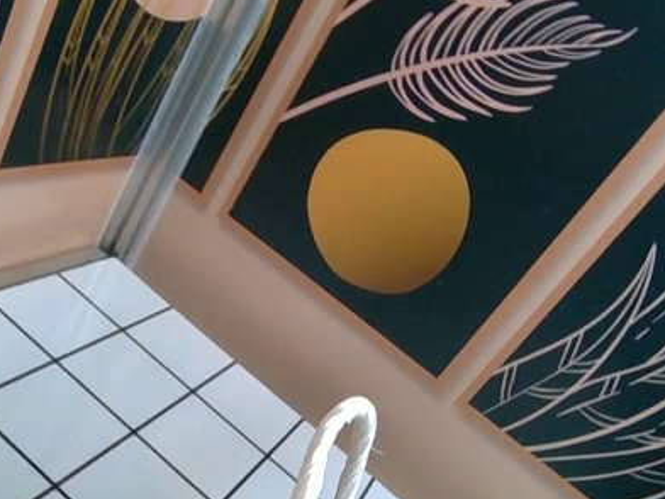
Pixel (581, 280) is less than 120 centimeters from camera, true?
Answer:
yep
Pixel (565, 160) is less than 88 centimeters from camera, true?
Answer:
yep
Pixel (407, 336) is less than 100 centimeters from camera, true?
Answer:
yep
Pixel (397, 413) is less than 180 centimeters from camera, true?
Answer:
yep
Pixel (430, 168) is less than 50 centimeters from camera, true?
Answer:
nope
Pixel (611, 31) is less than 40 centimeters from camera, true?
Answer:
nope
